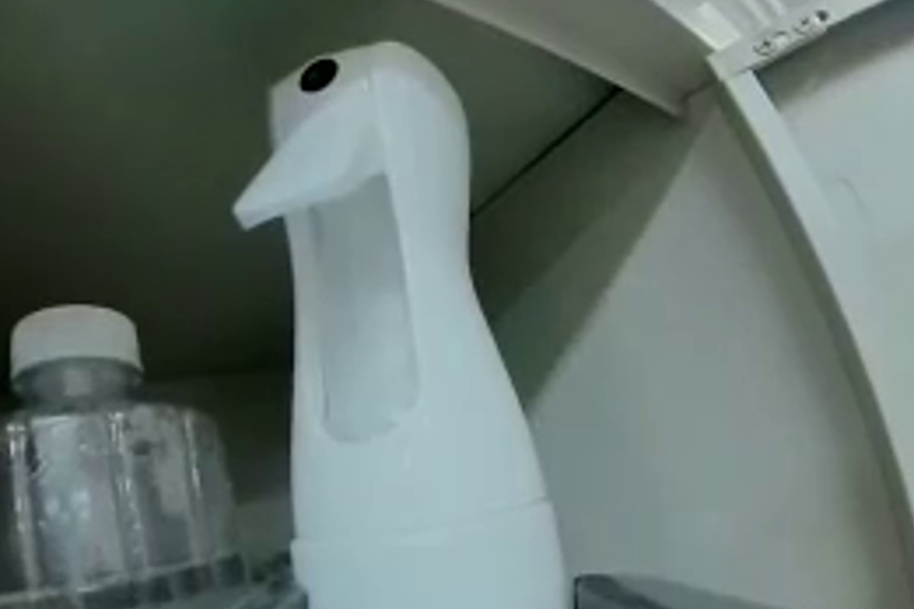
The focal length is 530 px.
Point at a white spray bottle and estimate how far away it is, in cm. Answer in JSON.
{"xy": [428, 565], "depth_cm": 8.3}
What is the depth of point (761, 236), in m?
0.163
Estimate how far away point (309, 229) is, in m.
0.099
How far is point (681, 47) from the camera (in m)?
0.148
